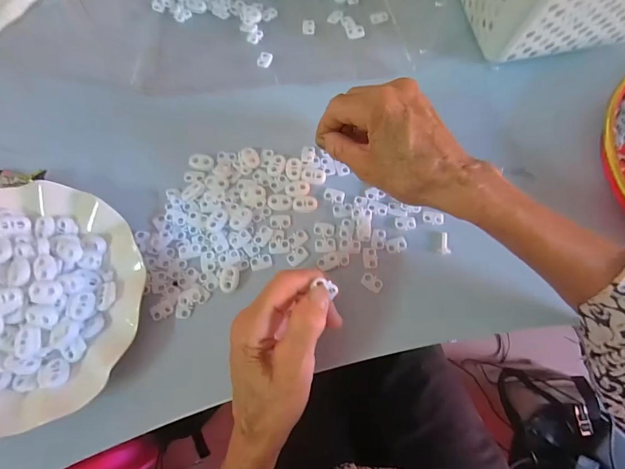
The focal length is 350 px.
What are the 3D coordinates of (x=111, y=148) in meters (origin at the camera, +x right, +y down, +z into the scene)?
(-0.193, -0.082, 0.330)

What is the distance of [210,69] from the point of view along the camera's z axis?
0.348 meters

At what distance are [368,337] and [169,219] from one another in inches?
7.77

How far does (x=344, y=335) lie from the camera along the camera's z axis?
0.279 metres

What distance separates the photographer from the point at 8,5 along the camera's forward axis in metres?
0.353

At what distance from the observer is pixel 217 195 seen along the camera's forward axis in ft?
1.007

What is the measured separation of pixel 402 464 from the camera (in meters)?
0.374

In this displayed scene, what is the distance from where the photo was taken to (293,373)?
0.208 meters

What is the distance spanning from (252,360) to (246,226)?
0.405ft

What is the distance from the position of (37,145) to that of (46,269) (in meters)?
0.140

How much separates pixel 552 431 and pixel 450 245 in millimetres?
571

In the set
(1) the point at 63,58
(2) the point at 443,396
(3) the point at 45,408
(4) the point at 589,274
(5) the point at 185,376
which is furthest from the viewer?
(2) the point at 443,396

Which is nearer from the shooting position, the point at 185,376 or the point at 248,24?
the point at 185,376

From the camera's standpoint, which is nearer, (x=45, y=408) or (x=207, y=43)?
(x=45, y=408)

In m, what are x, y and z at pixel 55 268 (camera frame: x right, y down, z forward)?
(-0.197, 0.026, 0.265)

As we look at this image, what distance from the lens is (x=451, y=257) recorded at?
0.991 ft

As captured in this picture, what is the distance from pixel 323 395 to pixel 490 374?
513mm

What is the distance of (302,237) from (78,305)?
0.590 ft

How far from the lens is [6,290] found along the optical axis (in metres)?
0.255

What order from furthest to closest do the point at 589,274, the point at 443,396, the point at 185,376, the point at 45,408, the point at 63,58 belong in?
the point at 443,396 > the point at 63,58 > the point at 185,376 > the point at 45,408 > the point at 589,274

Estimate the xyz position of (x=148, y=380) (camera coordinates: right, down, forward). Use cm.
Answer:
(-13.3, 11.9, 28.1)

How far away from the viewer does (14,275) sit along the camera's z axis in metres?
0.259

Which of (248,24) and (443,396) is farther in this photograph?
(443,396)
